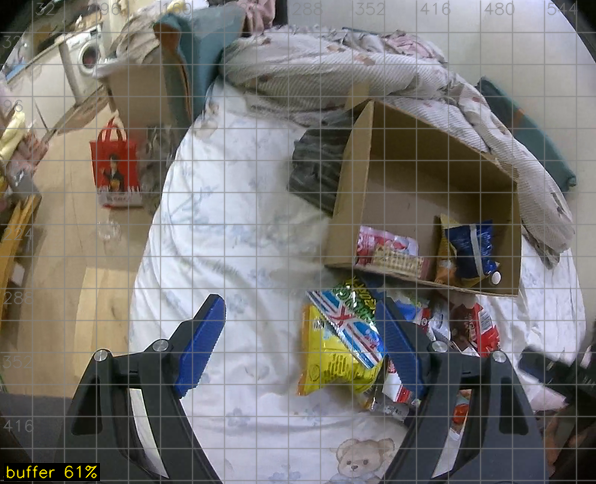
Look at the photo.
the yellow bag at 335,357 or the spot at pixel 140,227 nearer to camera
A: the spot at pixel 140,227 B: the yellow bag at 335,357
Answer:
B
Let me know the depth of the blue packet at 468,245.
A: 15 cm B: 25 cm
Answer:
B
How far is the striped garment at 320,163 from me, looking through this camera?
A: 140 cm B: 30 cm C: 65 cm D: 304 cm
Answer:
B
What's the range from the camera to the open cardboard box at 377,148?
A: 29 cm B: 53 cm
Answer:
A
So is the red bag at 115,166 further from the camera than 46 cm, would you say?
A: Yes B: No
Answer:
A
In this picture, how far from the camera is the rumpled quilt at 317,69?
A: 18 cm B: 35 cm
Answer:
B
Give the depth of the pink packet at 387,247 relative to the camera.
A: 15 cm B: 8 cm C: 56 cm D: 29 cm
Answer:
D
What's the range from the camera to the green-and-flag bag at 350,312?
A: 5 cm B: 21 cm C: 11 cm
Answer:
B
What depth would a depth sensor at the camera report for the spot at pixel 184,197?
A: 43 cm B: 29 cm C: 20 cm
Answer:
B
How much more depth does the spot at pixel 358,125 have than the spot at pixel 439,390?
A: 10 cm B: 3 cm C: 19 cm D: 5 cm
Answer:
C
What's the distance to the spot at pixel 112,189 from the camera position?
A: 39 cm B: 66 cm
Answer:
B
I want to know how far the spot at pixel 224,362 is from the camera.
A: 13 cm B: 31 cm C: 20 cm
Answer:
C
